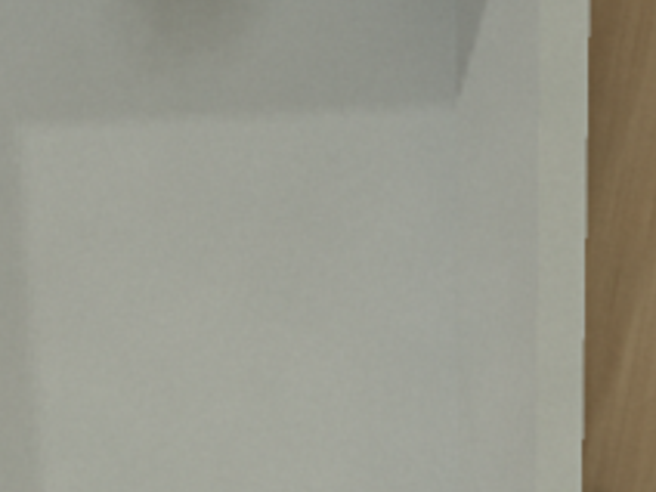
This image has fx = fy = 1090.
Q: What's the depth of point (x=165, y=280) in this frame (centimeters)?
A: 18.4
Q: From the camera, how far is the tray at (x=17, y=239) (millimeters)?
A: 180
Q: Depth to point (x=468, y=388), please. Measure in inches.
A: 7.3
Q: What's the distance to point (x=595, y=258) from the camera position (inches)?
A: 7.7
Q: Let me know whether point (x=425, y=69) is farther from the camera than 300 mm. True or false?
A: False.
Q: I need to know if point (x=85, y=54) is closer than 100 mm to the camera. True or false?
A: False.
